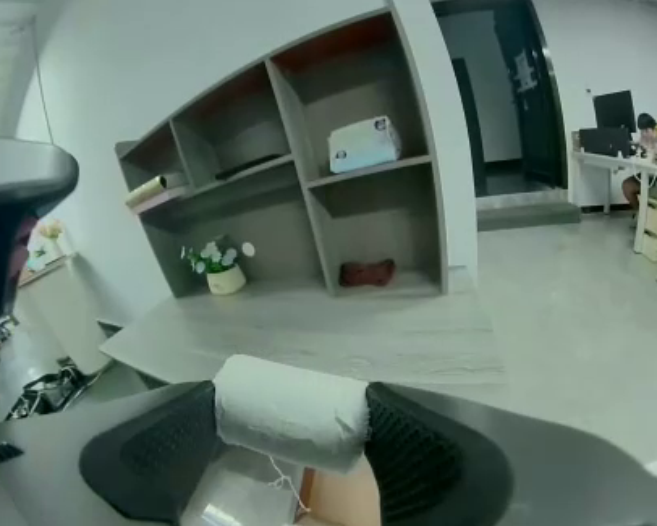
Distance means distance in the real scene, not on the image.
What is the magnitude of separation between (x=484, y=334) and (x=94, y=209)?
1583 millimetres

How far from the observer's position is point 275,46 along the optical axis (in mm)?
454

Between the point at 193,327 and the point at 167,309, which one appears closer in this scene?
the point at 193,327

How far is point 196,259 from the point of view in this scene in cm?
66.9

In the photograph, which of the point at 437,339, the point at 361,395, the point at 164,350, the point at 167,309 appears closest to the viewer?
the point at 361,395

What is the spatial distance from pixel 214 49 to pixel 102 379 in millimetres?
1740

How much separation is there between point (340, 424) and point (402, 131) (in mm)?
543

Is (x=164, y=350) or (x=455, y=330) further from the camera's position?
(x=164, y=350)

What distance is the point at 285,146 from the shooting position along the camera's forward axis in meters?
0.57

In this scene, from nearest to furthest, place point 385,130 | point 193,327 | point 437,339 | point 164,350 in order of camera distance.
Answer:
point 437,339
point 385,130
point 164,350
point 193,327

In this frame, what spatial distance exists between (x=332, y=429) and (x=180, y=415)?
0.05 metres

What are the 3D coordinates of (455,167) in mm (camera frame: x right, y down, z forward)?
(277, -203, 486)

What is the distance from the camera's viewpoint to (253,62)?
390 millimetres

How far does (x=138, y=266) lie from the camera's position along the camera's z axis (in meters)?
0.95

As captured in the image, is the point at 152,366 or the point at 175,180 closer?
the point at 152,366

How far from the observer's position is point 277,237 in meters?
0.69

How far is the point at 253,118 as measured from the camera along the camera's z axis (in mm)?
554

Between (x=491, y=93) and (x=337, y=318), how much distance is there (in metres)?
3.79

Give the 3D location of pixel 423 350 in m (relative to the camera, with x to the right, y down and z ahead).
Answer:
(0.147, 0.133, 0.357)

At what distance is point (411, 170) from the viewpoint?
51.3cm

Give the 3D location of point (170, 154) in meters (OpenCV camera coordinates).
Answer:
(-0.486, -0.345, 0.628)

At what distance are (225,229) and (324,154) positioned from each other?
0.40 m

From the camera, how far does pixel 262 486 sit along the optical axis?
2.328 feet
